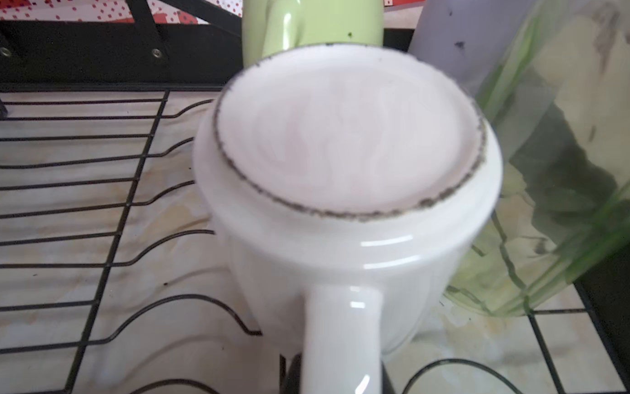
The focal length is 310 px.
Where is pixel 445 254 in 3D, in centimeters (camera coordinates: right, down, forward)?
(2.7, 1.1, 6.0)

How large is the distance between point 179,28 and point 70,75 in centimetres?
9.5

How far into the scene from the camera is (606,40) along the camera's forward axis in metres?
0.067

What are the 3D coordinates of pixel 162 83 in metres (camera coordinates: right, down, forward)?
(-0.116, -0.082, 0.244)

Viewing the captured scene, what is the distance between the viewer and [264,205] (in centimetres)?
6.1

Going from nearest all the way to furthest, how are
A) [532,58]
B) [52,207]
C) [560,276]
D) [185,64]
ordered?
1. [532,58]
2. [560,276]
3. [52,207]
4. [185,64]

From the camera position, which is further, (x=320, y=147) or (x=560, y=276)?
(x=560, y=276)

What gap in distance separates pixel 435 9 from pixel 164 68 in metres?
0.191

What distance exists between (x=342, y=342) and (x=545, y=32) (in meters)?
0.091

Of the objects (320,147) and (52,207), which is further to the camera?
(52,207)

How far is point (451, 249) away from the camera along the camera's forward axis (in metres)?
0.060

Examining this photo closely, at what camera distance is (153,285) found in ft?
0.541

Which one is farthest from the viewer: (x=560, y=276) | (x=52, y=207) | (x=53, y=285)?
(x=52, y=207)

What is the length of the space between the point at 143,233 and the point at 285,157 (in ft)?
0.480

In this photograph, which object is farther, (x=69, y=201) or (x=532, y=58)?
(x=69, y=201)

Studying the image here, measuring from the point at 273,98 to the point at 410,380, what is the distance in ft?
0.449

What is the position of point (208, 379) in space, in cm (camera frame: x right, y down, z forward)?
(-4.9, 7.9, 14.6)

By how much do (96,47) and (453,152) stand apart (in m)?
0.259

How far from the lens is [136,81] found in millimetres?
243

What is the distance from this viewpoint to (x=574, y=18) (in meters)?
0.071

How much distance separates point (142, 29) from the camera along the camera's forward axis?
0.210 meters

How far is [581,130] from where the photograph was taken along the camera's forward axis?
7.9 centimetres

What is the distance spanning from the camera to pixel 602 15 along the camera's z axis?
6.6 cm
